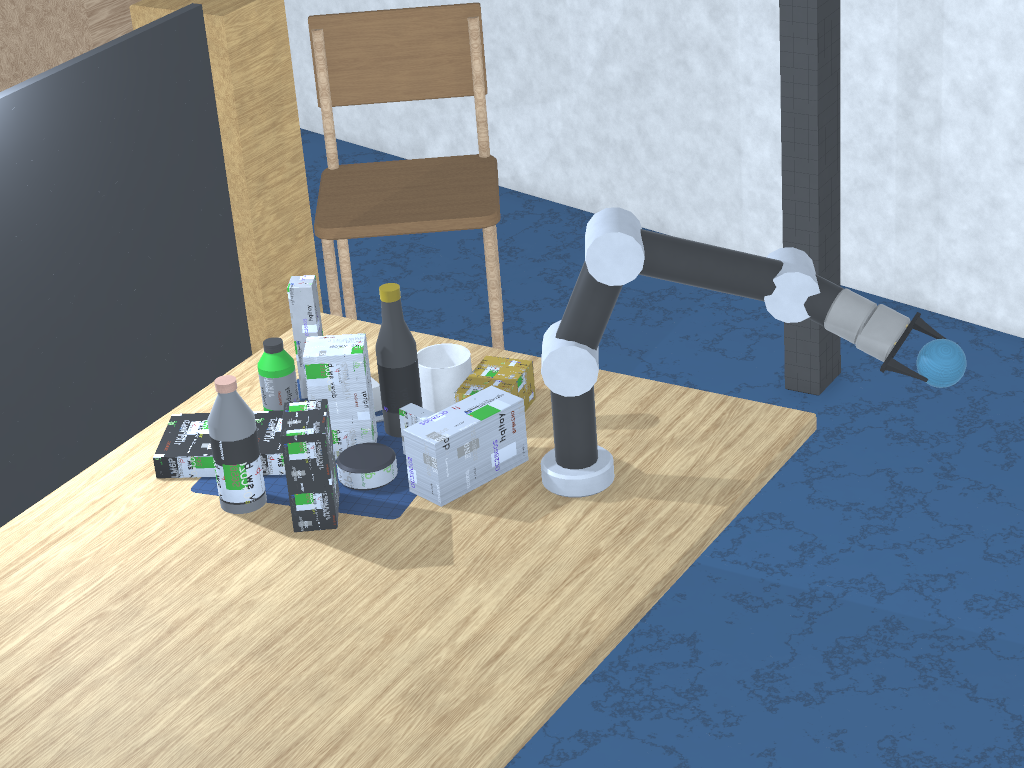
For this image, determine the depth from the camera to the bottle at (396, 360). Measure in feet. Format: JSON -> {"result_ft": 10.1}
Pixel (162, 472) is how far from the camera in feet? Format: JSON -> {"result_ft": 10.0}
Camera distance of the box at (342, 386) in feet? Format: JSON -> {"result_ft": 9.9}
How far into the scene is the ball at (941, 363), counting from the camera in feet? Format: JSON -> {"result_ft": 9.3}
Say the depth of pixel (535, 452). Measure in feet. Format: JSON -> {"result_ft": 10.0}
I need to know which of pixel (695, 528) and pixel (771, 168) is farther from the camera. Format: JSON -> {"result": "pixel (771, 168)"}
